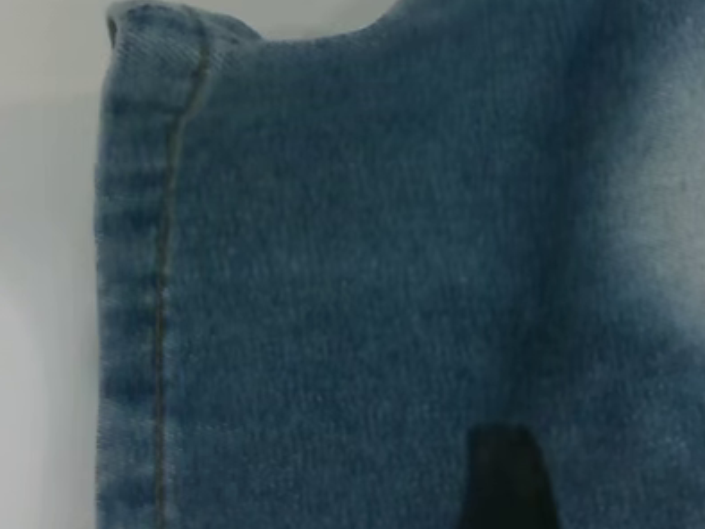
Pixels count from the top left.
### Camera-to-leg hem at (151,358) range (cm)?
24.2

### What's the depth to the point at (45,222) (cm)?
27.0

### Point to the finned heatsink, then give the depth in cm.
Not in this picture

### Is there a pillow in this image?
No

